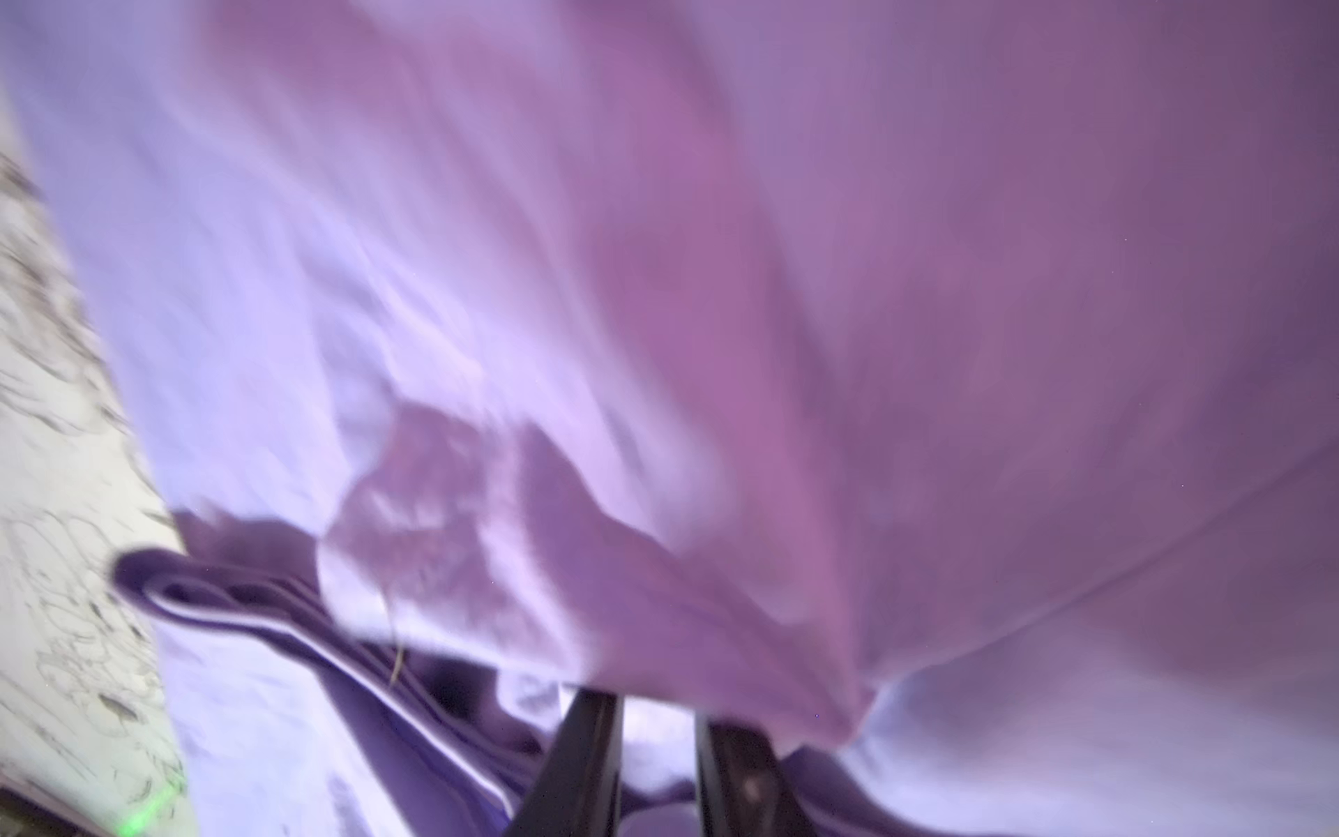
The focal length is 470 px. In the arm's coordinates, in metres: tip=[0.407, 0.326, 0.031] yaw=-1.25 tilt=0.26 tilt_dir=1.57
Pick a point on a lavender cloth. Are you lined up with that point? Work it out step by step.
Lavender cloth: pixel (997, 381)
Going straight down, the gripper lands at: (665, 666)
Gap right in the picture ≈ 0.050 m
Gap up in the picture ≈ 0.059 m
Picture right, in the arm's axes = (cos(yaw), sin(yaw)) = (cos(-1.25), sin(-1.25)) = (0.315, -0.949)
Picture up, in the arm's axes = (-sin(yaw), cos(yaw)) = (0.949, 0.315)
Move = gap right * picture right + gap up * picture up = 0.050 * (0.315, -0.949) + 0.059 * (0.949, 0.315) = (0.072, -0.029) m
Target = tip + move = (0.407, 0.326) + (0.072, -0.029) = (0.479, 0.297) m
Distance to move = sqrt(0.072^2 + (-0.029)^2) = 0.078 m
Lined up (within 0.02 m)? 0.078 >= 0.02, so no
